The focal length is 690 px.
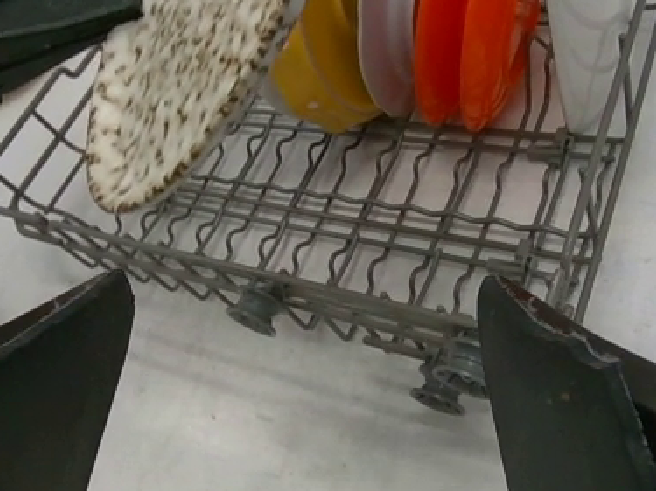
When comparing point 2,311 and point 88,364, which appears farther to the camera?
point 2,311

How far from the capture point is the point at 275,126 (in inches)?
21.33

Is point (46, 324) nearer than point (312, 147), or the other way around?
point (46, 324)

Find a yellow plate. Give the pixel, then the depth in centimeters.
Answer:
[326,51], 40.5 centimeters

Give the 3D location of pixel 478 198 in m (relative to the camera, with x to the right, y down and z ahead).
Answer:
(0.096, -0.030, 0.437)

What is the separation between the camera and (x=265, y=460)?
406 millimetres

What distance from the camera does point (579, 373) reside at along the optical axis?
3.63 inches

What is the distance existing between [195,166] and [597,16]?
0.231 m

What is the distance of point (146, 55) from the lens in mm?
232

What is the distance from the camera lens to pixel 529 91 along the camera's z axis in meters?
0.452

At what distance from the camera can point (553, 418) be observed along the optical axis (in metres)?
0.101

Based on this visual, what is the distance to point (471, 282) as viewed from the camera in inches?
16.09

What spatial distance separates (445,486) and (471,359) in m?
0.101

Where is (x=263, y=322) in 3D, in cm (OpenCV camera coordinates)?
(-3.3, 3.9, 35.5)

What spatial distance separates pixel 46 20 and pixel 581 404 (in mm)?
222

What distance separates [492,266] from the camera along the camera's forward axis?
1.309 feet

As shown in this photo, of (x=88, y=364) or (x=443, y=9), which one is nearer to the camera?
(x=88, y=364)

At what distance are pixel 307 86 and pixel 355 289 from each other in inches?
5.12
